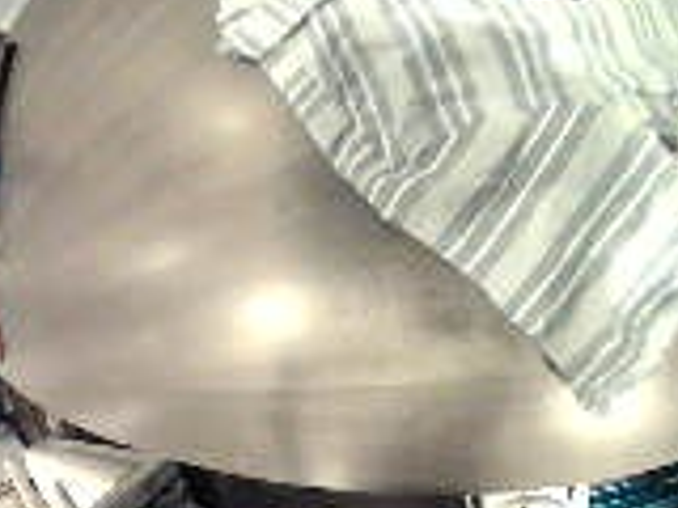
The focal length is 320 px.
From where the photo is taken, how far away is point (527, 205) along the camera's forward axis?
0.611ft

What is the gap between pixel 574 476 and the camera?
0.166 meters

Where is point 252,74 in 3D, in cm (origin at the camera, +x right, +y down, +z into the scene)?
(-6.8, -15.3, 24.9)

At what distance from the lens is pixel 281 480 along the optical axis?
24.6cm

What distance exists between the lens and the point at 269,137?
0.801 feet

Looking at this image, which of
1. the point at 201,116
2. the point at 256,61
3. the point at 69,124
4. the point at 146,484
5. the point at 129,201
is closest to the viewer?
the point at 256,61

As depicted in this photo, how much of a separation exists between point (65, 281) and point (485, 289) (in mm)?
514

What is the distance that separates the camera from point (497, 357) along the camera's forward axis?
0.625 ft

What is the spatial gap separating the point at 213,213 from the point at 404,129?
6.49 inches

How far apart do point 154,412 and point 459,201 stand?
380 mm

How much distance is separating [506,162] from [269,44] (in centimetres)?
19.6

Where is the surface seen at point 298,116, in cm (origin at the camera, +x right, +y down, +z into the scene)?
(-2.8, -10.3, 23.3)

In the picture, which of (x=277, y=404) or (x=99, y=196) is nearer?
(x=277, y=404)

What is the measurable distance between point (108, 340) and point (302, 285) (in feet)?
0.951

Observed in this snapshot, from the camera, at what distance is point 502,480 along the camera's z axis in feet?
0.604

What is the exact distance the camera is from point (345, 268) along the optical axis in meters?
0.225

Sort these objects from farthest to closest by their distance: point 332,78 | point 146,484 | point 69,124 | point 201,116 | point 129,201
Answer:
point 146,484 → point 69,124 → point 129,201 → point 201,116 → point 332,78

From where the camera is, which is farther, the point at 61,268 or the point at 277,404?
the point at 61,268

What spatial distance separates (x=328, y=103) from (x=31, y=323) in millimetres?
642

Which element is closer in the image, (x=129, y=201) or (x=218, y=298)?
(x=218, y=298)

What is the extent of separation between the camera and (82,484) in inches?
39.91

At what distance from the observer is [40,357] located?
0.423 meters

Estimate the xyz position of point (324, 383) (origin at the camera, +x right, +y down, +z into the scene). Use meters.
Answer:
(-0.011, 0.099, 0.231)
